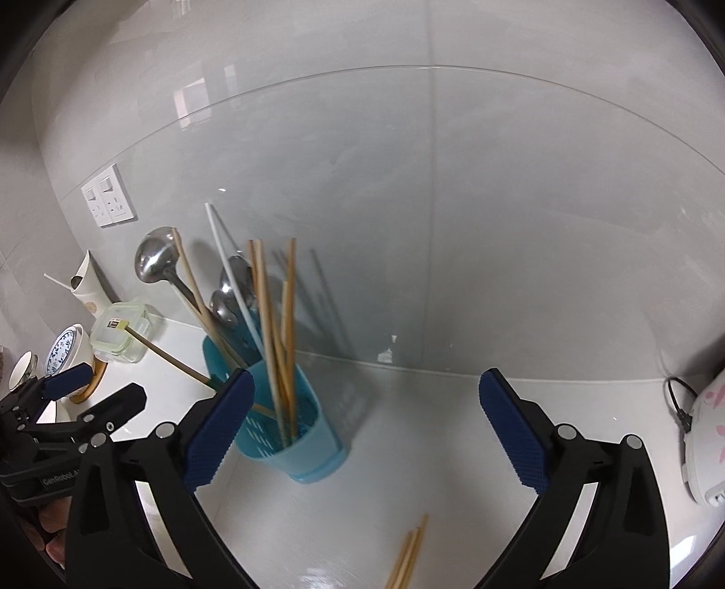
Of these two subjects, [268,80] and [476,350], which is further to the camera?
[476,350]

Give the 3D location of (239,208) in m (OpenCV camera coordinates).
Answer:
(-0.127, -0.084, 0.240)

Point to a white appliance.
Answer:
(707, 444)

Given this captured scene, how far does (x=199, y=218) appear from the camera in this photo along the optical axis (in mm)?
260

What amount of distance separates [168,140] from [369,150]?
0.21 metres

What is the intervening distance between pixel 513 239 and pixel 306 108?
0.19 meters

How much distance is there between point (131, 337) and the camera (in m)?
0.38

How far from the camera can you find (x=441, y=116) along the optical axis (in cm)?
15.0

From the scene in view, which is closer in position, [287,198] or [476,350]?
[287,198]

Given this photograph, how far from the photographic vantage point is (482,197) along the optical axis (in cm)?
18.4

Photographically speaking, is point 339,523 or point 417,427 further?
point 417,427

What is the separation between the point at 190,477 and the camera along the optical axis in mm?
53

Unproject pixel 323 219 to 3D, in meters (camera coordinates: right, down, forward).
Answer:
(-0.040, -0.065, 0.232)

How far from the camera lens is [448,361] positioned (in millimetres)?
335

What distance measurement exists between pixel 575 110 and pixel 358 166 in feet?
0.54

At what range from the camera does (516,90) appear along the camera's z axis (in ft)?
0.40

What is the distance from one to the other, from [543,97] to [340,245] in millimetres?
206

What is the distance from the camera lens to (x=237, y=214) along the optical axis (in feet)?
0.81
